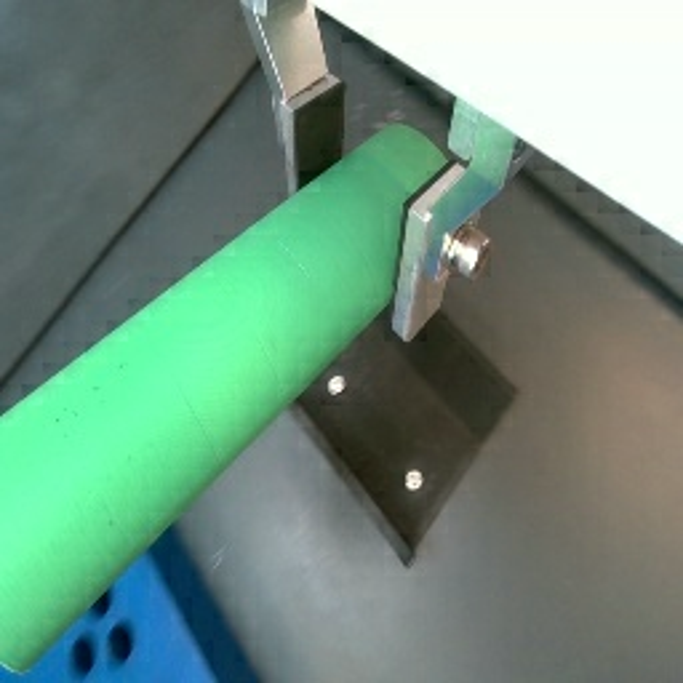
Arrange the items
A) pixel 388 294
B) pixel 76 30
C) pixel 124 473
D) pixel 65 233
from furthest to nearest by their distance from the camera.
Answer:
pixel 65 233, pixel 76 30, pixel 388 294, pixel 124 473

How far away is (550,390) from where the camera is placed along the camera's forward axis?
0.295m

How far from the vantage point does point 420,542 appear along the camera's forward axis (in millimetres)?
288

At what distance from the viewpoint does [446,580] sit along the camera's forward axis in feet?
0.920

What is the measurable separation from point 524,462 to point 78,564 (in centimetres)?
27.2

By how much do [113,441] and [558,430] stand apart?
0.283m

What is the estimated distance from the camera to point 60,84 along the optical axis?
0.344 m

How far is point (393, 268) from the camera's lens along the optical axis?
0.464 ft

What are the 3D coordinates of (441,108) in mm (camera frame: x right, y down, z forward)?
(94, -154, 361)

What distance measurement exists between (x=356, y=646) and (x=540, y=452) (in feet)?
0.528

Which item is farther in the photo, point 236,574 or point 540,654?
point 236,574

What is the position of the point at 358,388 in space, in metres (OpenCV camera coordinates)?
(0.019, 0.024, 0.313)

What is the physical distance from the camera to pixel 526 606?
26.8 centimetres

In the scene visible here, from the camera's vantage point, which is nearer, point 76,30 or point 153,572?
point 153,572

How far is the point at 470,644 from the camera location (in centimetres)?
26.9

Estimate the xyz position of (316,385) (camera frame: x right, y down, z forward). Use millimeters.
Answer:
(-13, 23, 320)

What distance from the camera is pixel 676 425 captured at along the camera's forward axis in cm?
27.6

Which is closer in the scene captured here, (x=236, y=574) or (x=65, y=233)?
(x=236, y=574)

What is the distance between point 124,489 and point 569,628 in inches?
10.99

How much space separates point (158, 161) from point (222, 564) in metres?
0.275

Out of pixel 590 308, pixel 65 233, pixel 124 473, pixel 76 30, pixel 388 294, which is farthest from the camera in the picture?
pixel 65 233

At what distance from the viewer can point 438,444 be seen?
0.964 feet

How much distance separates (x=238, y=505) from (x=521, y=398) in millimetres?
217
